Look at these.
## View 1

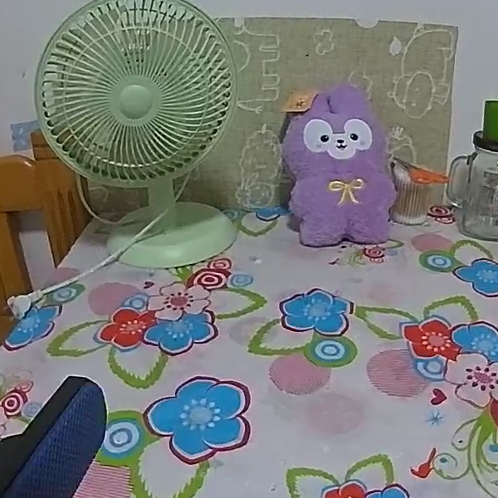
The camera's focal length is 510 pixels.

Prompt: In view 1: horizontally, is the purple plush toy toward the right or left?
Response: right

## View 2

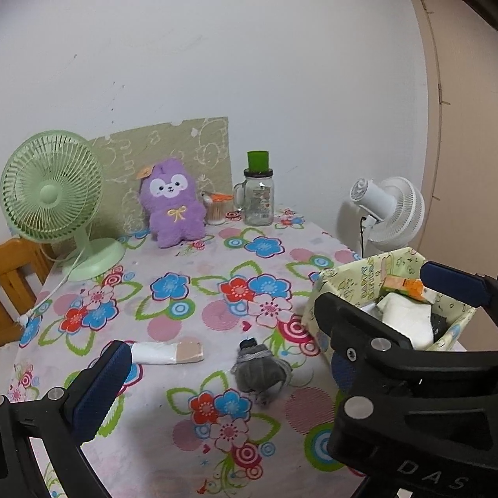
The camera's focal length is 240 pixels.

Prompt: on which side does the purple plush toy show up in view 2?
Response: left

